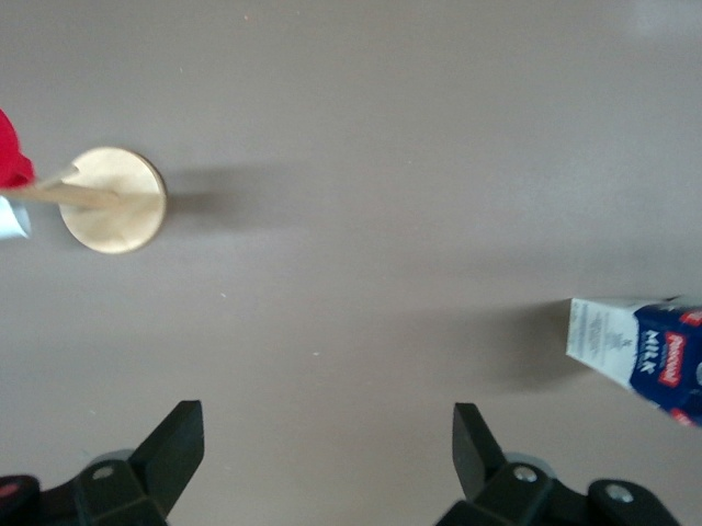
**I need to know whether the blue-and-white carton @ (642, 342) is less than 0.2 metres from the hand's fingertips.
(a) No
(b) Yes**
a

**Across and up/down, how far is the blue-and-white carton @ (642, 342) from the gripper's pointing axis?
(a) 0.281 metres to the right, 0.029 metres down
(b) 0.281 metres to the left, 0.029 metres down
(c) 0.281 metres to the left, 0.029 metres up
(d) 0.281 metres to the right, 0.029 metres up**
a

